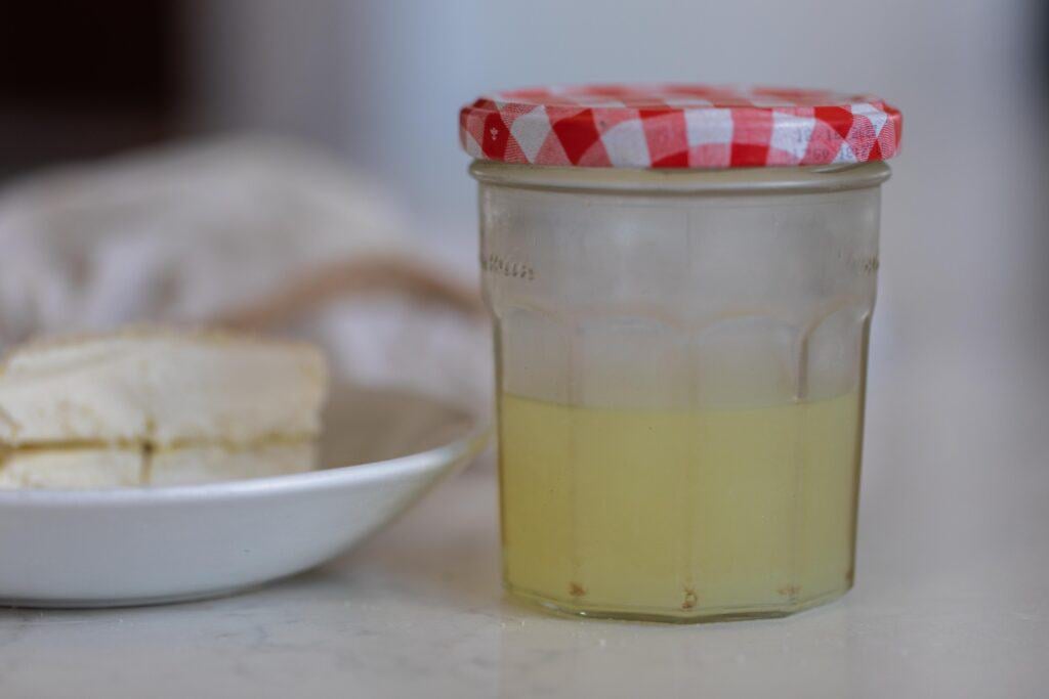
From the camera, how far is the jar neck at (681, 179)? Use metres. 0.381 metres
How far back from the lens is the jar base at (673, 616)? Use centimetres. 39.8 centimetres
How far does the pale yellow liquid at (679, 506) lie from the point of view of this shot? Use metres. 0.393 metres
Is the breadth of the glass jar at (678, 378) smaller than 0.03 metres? no
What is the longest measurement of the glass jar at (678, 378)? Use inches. 4.1 inches
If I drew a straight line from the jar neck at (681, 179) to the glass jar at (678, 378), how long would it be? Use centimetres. 3.9 centimetres
